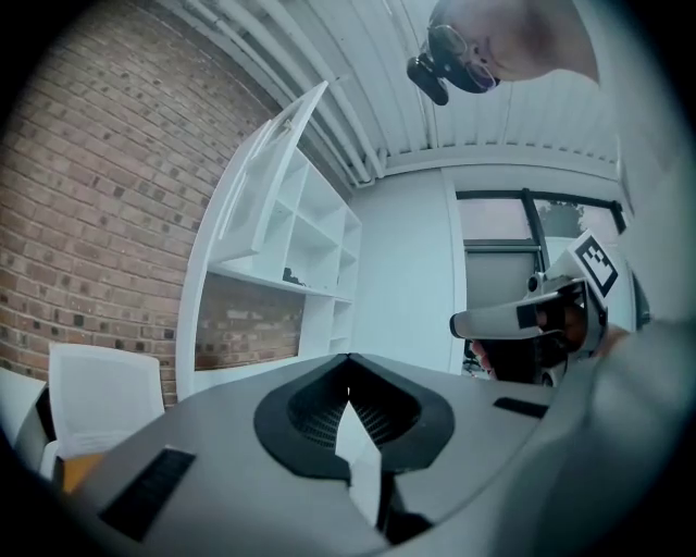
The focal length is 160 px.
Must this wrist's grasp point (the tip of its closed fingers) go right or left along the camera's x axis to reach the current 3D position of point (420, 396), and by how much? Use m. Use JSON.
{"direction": "right", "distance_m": 0.023}

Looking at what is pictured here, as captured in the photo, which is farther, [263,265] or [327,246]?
[327,246]

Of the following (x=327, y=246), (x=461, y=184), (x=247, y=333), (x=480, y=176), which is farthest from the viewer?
(x=461, y=184)

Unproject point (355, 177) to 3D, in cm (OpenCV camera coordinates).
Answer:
(8.7, -105.4, 162.1)

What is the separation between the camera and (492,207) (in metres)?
1.417

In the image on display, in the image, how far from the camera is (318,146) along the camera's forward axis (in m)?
1.299

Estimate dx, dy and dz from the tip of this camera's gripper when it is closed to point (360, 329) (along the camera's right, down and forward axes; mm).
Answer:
(113, 431, 1319)

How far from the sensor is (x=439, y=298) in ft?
4.020

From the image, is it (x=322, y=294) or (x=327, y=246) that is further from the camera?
(x=327, y=246)

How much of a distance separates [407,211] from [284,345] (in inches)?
63.56

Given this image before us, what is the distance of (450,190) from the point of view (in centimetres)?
140.1

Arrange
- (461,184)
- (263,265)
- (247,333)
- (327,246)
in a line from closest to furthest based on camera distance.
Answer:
(263,265) → (247,333) → (327,246) → (461,184)

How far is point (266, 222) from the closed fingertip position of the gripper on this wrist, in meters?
0.243

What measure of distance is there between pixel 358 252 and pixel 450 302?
85.3 cm

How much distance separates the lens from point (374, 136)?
1.448 meters

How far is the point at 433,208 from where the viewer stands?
1.440m

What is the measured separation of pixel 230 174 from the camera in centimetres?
49.3

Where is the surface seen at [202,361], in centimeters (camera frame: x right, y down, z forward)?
(-66.0, 39.7, 55.6)

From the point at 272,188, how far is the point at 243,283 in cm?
69.4

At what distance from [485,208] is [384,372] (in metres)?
2.214

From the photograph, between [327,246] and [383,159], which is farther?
[383,159]

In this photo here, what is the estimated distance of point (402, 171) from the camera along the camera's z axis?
163.2cm

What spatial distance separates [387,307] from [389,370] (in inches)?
53.57

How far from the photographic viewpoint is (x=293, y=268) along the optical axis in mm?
996

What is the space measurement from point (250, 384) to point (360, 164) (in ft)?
5.791

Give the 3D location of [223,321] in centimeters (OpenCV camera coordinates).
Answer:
(-59.8, 22.4, 67.1)

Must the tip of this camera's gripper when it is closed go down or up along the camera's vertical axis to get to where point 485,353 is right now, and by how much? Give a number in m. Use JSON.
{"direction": "down", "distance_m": 0.027}
